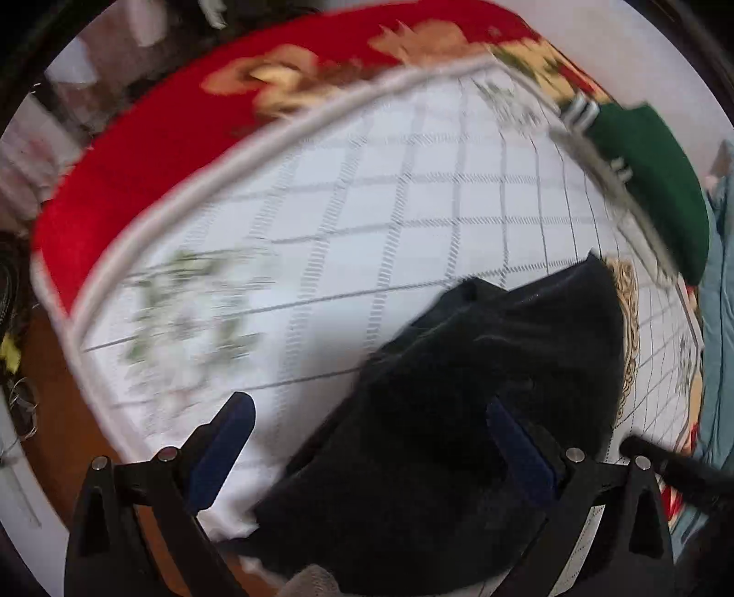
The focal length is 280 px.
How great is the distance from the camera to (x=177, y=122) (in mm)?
228

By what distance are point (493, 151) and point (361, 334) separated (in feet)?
0.915

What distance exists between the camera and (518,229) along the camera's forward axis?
0.880 feet

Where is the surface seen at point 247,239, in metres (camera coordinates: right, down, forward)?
(-0.098, -0.049, 0.212)

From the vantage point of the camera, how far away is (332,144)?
0.255 meters

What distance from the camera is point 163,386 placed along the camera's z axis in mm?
171

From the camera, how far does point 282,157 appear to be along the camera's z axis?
241 millimetres

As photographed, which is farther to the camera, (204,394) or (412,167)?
(412,167)

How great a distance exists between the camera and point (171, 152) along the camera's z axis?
218 millimetres

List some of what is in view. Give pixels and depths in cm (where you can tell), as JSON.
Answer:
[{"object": "bed", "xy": [413, 193], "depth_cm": 25.4}, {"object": "green garment", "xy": [657, 184]}, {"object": "black garment", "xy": [482, 404]}, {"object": "red floral blanket", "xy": [151, 152], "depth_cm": 21.3}]

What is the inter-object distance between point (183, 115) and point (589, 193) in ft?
1.899

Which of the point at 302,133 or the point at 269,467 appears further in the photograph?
the point at 302,133

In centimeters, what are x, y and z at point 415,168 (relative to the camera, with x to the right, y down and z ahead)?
(4.9, -13.2, 26.2)

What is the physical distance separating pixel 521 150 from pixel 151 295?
456 millimetres

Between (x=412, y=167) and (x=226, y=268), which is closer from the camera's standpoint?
(x=226, y=268)

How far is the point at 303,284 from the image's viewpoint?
215 mm

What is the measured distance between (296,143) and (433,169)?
0.142m

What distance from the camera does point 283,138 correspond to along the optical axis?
0.804 feet
